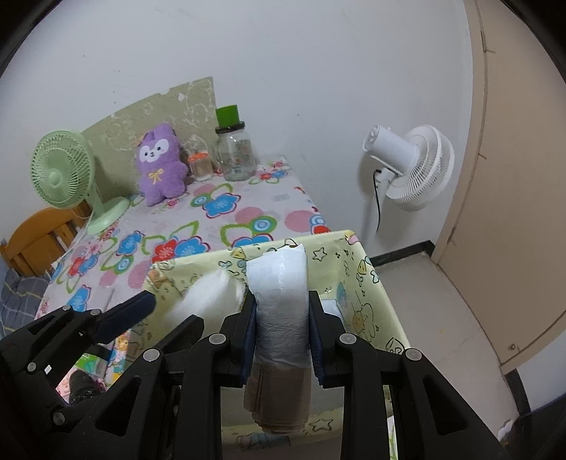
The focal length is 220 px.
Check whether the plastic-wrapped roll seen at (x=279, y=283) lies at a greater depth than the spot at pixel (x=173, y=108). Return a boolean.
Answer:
False
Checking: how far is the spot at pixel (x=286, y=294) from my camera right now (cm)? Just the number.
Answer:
10.2
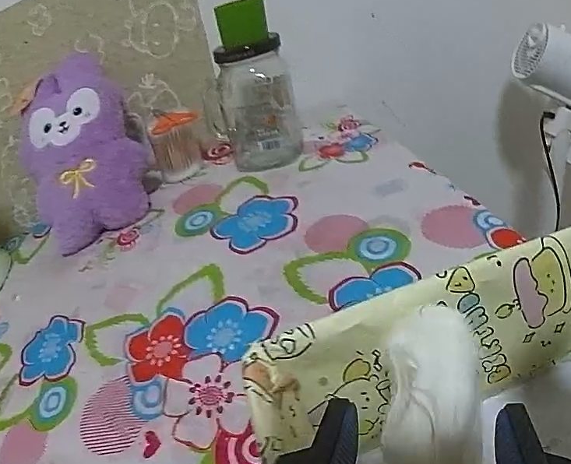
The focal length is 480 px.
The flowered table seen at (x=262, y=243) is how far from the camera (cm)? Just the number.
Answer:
41.1
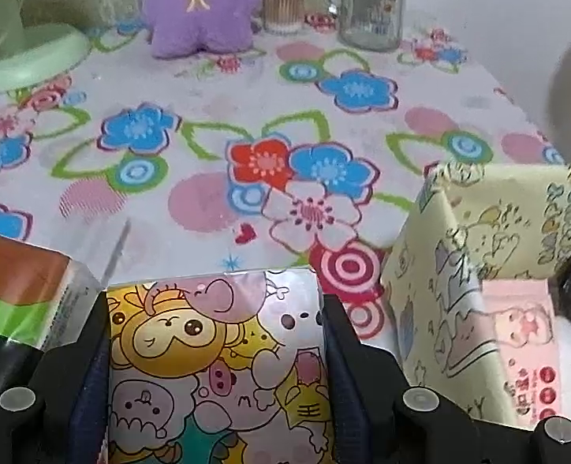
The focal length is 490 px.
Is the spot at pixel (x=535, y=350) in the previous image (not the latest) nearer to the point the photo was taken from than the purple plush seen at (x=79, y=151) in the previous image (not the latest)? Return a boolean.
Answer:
True
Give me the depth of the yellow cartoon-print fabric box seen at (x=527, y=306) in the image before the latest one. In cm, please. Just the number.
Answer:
18.8
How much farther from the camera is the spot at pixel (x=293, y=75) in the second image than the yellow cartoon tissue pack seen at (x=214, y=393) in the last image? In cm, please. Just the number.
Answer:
53.8
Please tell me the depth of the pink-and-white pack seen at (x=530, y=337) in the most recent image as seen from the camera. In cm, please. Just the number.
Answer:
22.0
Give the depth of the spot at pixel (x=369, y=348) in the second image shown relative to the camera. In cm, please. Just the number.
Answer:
17.8
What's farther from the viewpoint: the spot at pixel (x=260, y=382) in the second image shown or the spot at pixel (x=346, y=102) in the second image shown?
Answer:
spot at pixel (x=346, y=102) in the second image shown
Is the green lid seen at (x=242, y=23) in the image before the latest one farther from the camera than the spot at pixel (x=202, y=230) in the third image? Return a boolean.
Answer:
True
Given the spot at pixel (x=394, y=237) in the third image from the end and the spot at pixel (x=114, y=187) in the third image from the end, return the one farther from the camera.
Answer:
spot at pixel (x=394, y=237) in the third image from the end
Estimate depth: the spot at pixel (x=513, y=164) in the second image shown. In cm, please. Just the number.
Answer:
80.7
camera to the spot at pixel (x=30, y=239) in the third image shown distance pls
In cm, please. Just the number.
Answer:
30.8
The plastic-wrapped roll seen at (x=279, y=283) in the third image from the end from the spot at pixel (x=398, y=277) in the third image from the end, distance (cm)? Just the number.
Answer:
120.3
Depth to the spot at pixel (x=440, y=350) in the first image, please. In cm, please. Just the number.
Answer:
73.8
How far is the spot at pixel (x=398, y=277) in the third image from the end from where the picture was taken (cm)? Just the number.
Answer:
109.4
